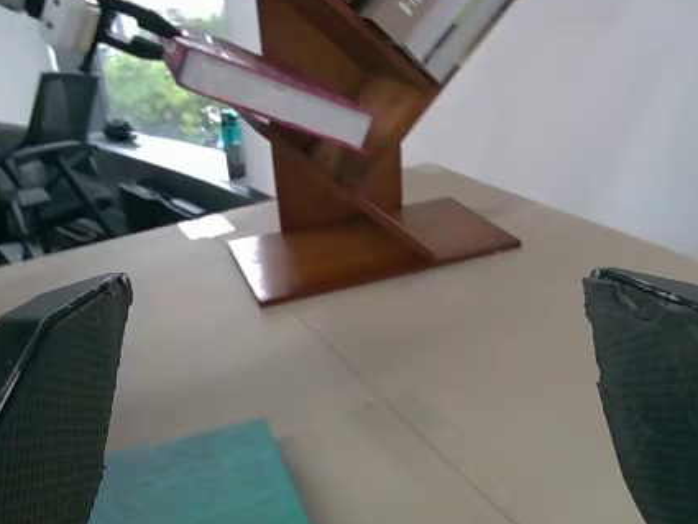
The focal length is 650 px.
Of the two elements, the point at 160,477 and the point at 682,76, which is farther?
the point at 682,76

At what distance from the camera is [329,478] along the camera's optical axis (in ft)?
1.31

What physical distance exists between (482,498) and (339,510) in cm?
8.1

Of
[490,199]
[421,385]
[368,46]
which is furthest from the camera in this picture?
[490,199]

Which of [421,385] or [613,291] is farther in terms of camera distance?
[421,385]

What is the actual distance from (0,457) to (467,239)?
64.1 cm

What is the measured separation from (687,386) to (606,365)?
0.02 meters

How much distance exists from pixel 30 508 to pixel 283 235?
668 mm

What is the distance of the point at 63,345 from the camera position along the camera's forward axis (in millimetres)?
75

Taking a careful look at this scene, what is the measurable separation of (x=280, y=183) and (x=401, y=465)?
0.40m

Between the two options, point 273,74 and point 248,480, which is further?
point 273,74

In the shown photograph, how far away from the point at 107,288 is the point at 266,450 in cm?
31.4

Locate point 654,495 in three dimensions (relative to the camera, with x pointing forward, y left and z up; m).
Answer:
(0.087, -0.039, -0.030)

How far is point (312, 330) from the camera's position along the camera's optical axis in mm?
554

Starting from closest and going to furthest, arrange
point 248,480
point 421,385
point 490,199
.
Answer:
point 248,480, point 421,385, point 490,199

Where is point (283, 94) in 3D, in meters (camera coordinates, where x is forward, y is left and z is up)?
(0.538, 0.056, 0.142)

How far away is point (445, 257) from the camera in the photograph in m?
0.65

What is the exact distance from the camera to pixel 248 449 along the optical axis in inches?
15.32

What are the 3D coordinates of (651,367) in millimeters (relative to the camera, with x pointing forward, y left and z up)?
(86, -39, -13)

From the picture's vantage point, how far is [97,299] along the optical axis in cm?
8.8

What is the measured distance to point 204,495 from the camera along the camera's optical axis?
0.36 m

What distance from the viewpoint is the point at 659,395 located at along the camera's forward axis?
85 mm

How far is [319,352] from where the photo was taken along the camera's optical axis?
0.52 metres
